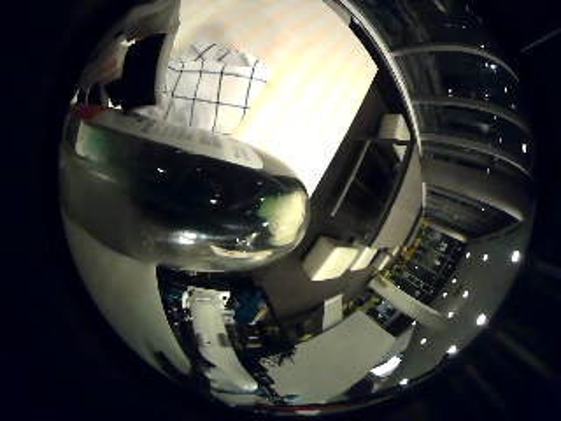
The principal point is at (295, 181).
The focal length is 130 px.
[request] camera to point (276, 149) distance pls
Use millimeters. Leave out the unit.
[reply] 324
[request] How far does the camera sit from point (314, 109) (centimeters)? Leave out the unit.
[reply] 35.5
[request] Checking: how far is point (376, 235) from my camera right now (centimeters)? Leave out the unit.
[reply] 84.8
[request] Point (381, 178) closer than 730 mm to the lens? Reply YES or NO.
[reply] NO
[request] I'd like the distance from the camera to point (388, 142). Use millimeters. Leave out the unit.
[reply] 1092
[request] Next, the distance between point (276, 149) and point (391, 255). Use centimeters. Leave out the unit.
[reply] 377.1
